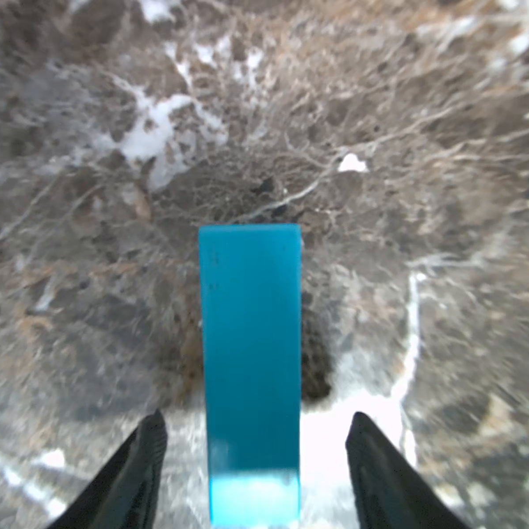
Input: What's the offset between my fingertips and the blue block located at (x=251, y=344), per axis of my own frame?
A) 0 mm to the left / 28 mm up / 4 mm forward B) 0 mm to the left / 28 mm down / 4 mm forward
Output: A
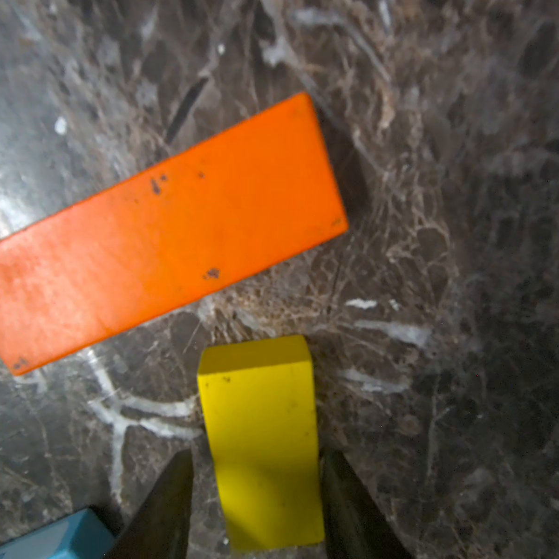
Input: What's the offset between my fingertips and the long orange block located at (x=147, y=231), per axis of my own frame?
A) 23 mm to the left / 67 mm up / 4 mm forward B) 23 mm to the left / 67 mm down / 4 mm forward C) 23 mm to the right / 67 mm up / 4 mm forward D) 23 mm to the right / 67 mm down / 4 mm forward
Output: A
